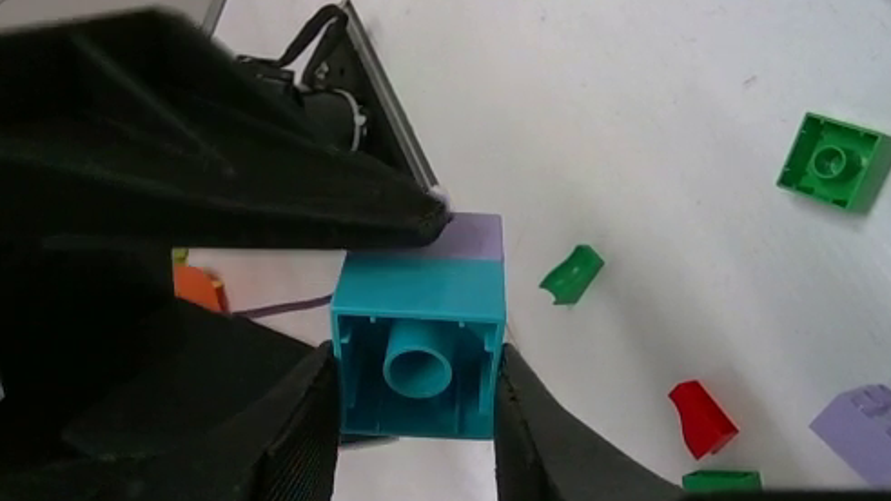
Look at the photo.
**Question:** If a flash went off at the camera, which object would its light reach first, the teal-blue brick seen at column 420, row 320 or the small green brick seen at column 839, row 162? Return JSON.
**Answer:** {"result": "the teal-blue brick"}

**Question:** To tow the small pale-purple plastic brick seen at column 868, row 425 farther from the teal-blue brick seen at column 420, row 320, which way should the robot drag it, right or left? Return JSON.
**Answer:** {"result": "right"}

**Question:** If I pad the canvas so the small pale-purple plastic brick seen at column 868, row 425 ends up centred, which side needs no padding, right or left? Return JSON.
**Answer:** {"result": "left"}

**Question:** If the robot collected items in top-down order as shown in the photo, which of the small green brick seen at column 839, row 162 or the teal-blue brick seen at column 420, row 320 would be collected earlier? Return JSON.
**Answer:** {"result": "the small green brick"}

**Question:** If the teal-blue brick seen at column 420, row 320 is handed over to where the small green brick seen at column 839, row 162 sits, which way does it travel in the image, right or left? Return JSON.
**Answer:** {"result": "right"}

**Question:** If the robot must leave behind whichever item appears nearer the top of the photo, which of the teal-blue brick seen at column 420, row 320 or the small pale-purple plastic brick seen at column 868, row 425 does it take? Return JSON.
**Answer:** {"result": "the small pale-purple plastic brick"}

